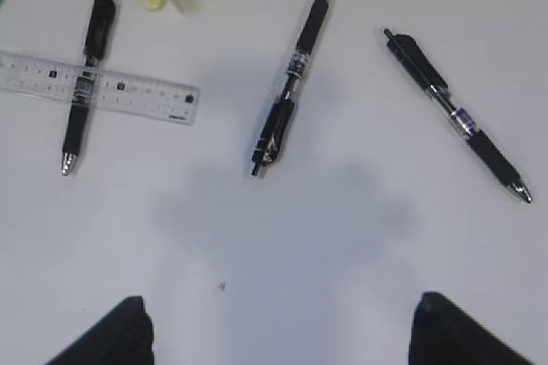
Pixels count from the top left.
Input: right shift needed to reach the ruler near <143, 93>? (yes/no)
Output: No.
Input: With 100 mm more along my pointing direction, would I still be short of the ruler near <143, 93>? (yes/no)
Output: Yes.
